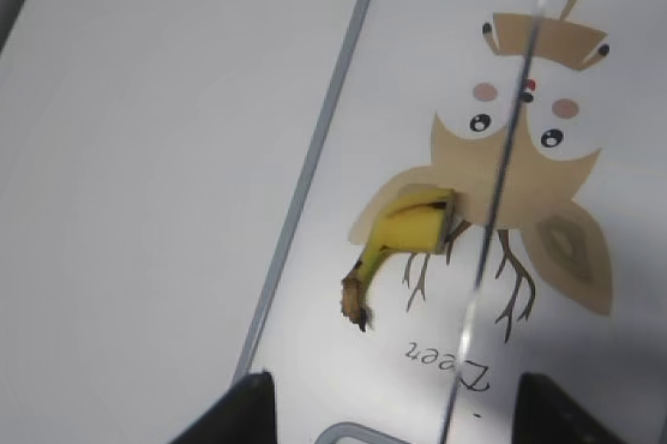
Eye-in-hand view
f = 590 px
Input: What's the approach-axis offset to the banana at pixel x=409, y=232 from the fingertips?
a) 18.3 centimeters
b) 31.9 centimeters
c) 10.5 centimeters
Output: a)
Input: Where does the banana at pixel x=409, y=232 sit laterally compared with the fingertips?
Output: right: 1.1 centimeters
